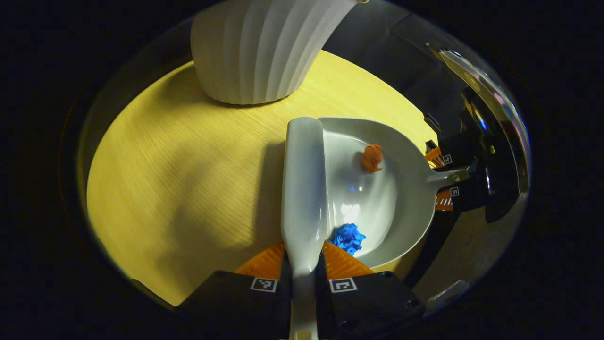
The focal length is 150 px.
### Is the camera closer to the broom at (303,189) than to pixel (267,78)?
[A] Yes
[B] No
[A]

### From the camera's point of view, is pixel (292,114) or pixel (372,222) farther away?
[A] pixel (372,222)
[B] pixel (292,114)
[B]

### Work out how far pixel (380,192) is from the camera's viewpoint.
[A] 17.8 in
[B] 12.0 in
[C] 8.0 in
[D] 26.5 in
[C]

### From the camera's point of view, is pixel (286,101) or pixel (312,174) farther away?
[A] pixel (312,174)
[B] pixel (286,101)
[B]

